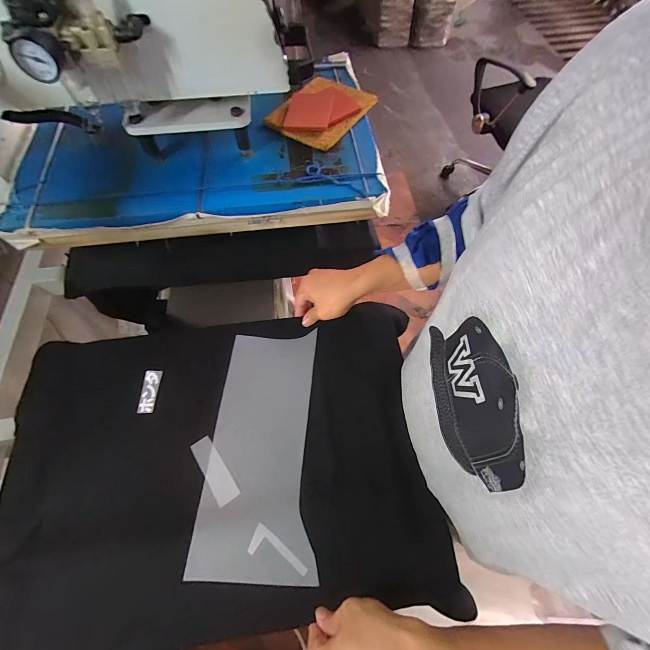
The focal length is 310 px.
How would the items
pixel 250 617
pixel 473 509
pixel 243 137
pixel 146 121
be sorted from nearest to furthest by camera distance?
pixel 473 509
pixel 250 617
pixel 146 121
pixel 243 137

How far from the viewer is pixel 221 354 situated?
0.502 metres

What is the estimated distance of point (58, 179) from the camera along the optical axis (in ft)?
1.629

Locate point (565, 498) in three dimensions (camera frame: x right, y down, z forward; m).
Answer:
(0.137, 0.099, 0.178)

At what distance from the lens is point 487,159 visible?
6.781 feet

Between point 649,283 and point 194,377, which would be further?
point 194,377

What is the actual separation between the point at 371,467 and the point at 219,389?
0.834ft

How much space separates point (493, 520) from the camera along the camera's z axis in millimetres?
260

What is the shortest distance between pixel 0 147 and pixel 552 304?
81.1 centimetres

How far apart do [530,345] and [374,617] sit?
1.001 feet

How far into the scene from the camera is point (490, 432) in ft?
0.793

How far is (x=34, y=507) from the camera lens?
0.409 metres

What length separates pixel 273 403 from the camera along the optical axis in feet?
1.570

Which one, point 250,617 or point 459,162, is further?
point 459,162

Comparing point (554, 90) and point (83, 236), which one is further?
point (83, 236)

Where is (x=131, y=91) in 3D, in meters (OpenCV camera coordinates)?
(-0.258, -0.311, 0.416)

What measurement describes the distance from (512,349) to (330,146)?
0.483 meters

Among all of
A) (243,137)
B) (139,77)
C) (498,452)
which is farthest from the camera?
(243,137)

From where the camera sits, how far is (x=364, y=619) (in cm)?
30.8

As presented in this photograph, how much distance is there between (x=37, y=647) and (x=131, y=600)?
0.304 ft

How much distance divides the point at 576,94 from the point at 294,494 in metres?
0.489

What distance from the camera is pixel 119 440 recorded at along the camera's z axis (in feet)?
1.443

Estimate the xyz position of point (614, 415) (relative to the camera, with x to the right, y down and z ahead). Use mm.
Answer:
(146, 46, 157)
